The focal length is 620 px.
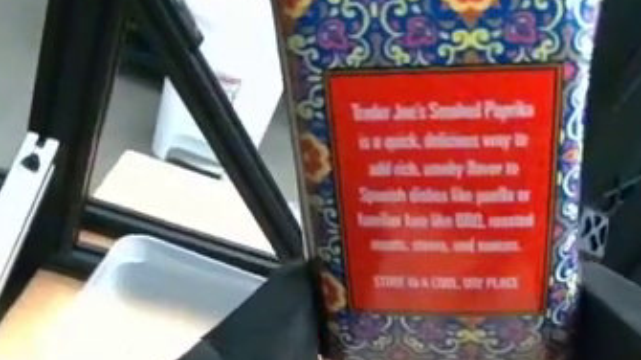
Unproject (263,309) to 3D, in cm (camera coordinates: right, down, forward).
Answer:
(-0.8, 1.8, 8.6)

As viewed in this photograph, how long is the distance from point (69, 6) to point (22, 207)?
0.417 feet

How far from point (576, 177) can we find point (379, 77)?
3.0 centimetres

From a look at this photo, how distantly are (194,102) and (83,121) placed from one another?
7.3 cm

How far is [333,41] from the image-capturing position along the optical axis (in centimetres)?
7.9

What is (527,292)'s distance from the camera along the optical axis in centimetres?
8.6

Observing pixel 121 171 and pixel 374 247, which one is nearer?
pixel 374 247

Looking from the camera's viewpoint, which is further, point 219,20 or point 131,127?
point 131,127

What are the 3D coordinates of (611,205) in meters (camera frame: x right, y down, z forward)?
(0.213, 0.019, 0.434)

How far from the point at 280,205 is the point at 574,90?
36.8 centimetres

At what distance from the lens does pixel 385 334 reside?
93 mm

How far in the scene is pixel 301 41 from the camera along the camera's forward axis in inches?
3.17

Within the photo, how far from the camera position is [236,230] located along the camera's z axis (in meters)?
0.571

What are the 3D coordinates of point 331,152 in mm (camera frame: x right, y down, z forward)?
(2, -4, 85)

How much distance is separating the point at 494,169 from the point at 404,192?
0.013 metres

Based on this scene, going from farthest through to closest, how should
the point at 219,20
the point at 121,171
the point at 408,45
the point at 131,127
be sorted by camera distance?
the point at 131,127, the point at 219,20, the point at 121,171, the point at 408,45

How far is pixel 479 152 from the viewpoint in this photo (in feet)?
0.264

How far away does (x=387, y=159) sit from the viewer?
0.083m

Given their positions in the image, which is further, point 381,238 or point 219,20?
point 219,20

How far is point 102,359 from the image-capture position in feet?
1.339

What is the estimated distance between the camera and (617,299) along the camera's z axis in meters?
0.084

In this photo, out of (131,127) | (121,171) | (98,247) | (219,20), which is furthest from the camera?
(131,127)
